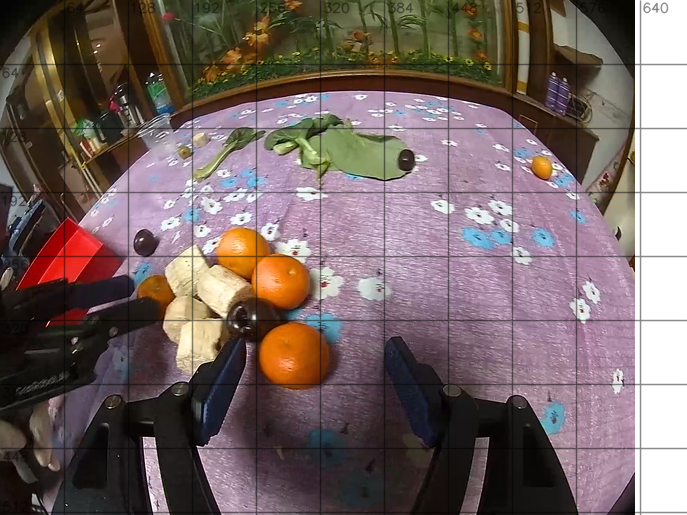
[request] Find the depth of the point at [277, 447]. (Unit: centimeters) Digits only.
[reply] 9.7
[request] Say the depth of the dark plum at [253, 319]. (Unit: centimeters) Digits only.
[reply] 11.9
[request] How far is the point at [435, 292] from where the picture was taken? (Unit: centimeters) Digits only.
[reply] 14.4
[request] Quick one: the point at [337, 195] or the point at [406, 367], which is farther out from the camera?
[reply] point at [337, 195]
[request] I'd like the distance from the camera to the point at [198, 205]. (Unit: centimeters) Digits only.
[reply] 25.0
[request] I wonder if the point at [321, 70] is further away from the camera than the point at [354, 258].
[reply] Yes.
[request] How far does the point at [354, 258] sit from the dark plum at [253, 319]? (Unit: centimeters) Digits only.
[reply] 8.2
